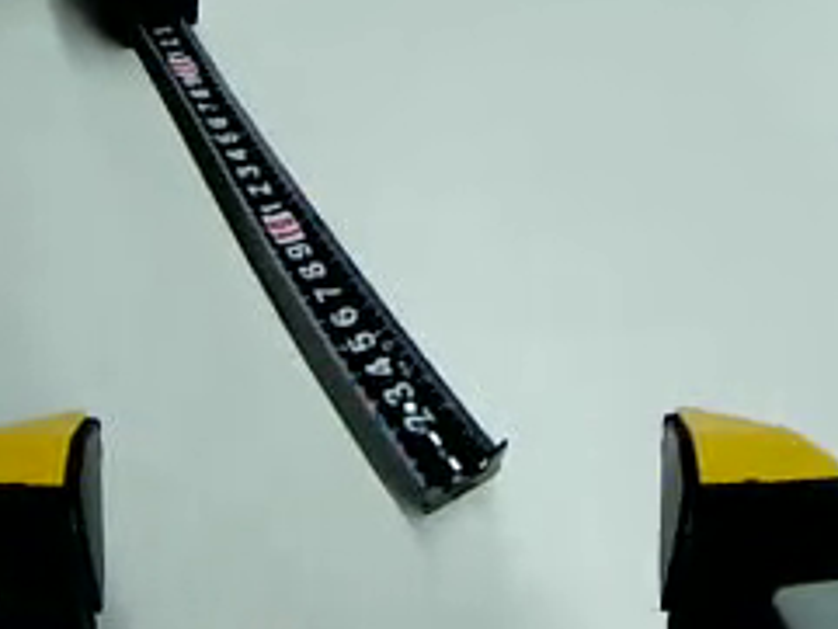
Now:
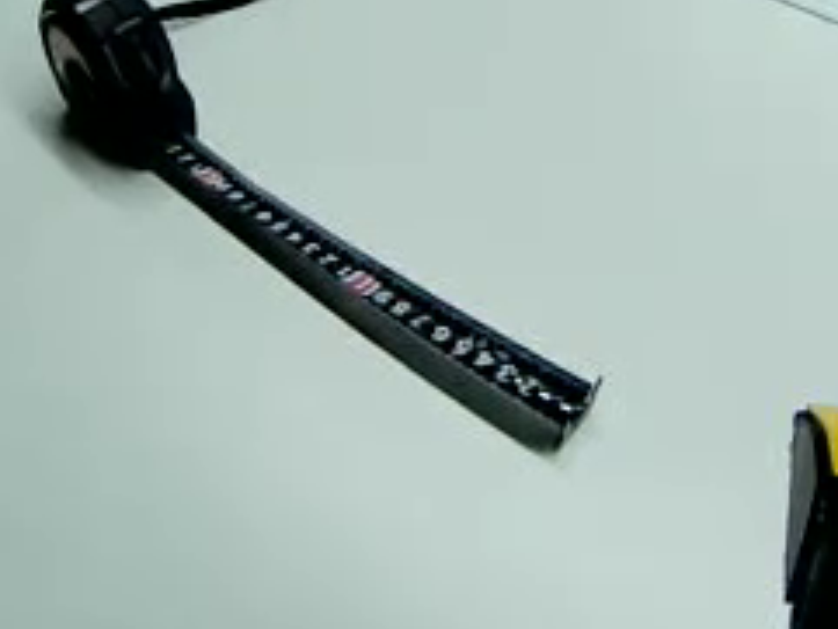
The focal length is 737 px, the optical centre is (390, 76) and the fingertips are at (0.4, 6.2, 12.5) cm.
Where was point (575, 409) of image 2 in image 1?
[465, 473]
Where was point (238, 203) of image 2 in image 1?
[198, 101]
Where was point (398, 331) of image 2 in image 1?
[293, 298]
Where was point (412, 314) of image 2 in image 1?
[321, 282]
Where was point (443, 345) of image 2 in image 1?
[338, 333]
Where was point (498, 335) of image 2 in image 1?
[410, 343]
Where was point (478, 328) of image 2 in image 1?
[390, 325]
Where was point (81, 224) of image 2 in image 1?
[49, 94]
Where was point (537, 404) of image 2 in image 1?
[417, 449]
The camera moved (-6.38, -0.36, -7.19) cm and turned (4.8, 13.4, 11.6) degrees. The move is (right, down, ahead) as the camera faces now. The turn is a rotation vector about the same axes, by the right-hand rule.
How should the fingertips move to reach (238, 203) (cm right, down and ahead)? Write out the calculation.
Same point in image 1: (198, 101)
Lens distortion: small
With the camera's turn undone = (198, 101) rotated by (-4.8, -13.4, -11.6) degrees = (13, 229)
Parallax in x = 13 - 238 = -225 px
Pixels from centre = 13 - 390 = -377 px
Depth = (focal length * move right - pixels from centre * move ahead) / parallax = (737 * (-6.38) - (-377) * (-7.19)) / (-225) = (-4702.06 - 2710.63) / (-225) = -7412.69 / (-225) = 32.9 cm
Right of the camera: about -7.0 cm
Down from the camera: about 5.8 cm
Offset = (right, down, depth) - fingertips = (-7.0, 5.8, 32.9) - (0.4, 6.2, 12.5) = (-7.4, -0.4, 20.4) cm
Would the fingertips close on that exact spot? no
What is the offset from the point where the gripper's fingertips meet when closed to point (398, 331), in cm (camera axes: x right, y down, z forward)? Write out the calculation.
Same point in image 1: (293, 298)
Lens distortion: small
With the camera's turn undone = (293, 298) rotated by (-4.8, -13.4, -11.6) degrees = (163, 416)
Parallax in x = 163 - 398 = -235 px
Pixels from centre = 163 - 390 = -227 px
Depth = (focal length * move right - pixels from centre * move ahead) / parallax = (737 * (-6.38) - (-227) * (-7.19)) / (-235) = (-4702.06 - 1632.13) / (-235) = -6334.19 / (-235) = 27.0 cm
Right of the camera: about 0.3 cm
Down from the camera: about 9.7 cm
Offset = (right, down, depth) - fingertips = (0.3, 9.7, 27.0) - (0.4, 6.2, 12.5) = (-0.1, 3.5, 14.5) cm
Would the fingertips close on that exact spot? no
